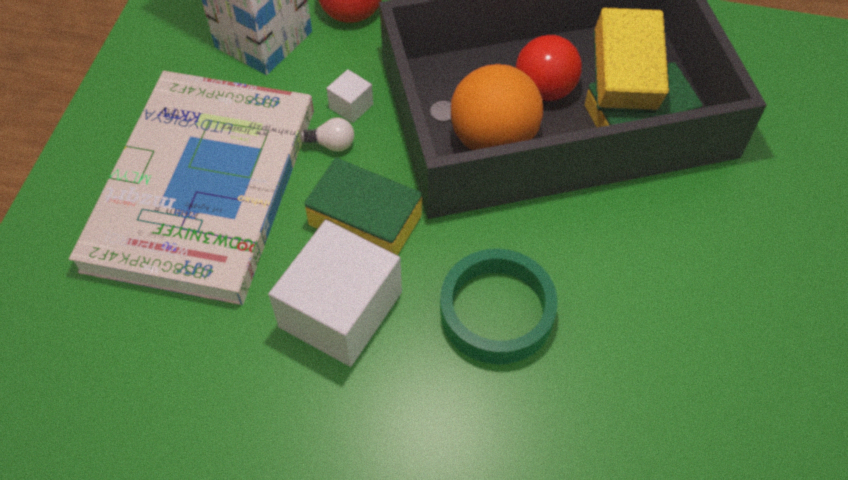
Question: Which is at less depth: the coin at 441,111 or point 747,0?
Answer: the coin at 441,111

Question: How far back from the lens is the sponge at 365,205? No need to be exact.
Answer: 76 centimeters

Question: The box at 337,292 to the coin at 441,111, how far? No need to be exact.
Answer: 25 centimeters

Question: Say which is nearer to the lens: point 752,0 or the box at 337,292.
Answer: the box at 337,292

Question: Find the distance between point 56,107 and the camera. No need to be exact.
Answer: 194 centimeters

